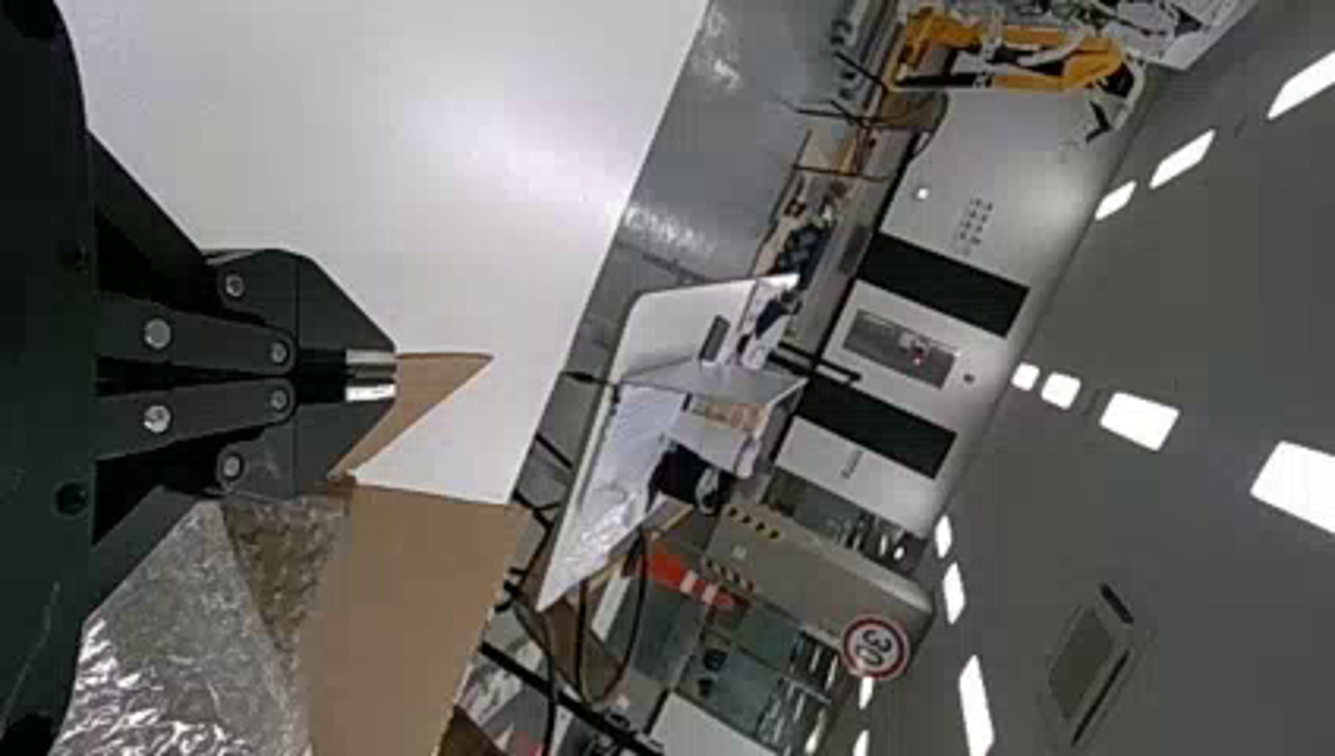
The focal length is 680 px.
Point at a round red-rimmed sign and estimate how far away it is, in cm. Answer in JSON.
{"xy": [873, 647], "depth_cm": 463.3}
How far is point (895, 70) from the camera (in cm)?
552.5
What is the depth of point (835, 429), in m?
10.296
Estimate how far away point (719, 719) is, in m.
10.935
